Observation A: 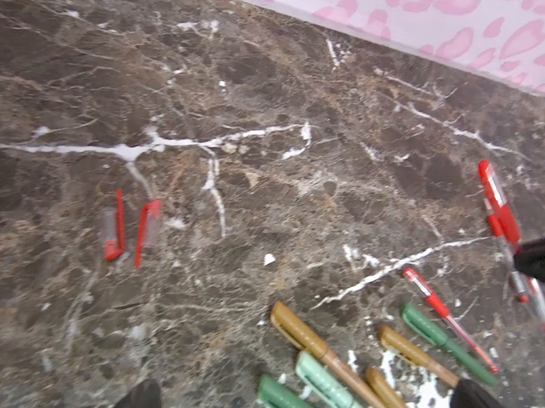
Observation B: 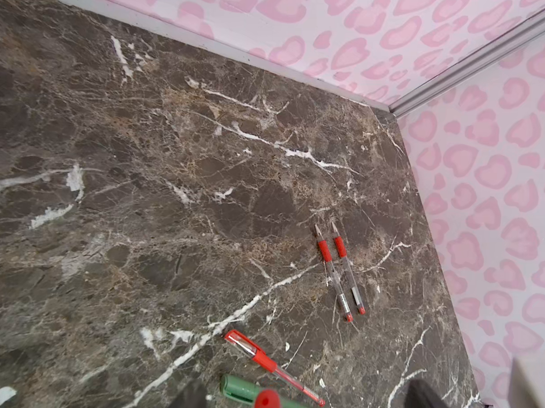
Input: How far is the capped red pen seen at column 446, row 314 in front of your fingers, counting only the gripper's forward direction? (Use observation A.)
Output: approx. 7.4 in
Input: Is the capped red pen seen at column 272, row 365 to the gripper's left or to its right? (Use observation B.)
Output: left
